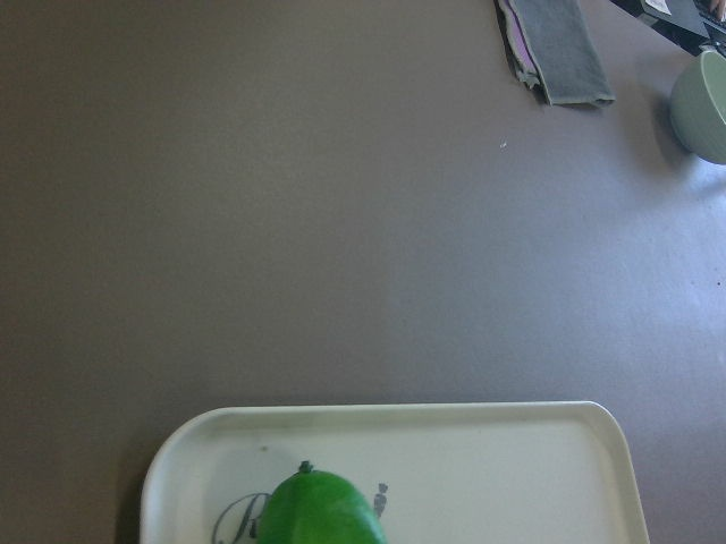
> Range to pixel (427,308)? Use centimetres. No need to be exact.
31
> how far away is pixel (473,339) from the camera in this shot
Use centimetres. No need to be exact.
33
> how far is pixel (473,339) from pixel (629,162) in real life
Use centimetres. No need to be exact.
30
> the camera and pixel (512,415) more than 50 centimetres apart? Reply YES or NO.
NO
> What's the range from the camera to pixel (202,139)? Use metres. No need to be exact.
0.27
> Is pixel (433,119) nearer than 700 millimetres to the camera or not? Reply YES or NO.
YES
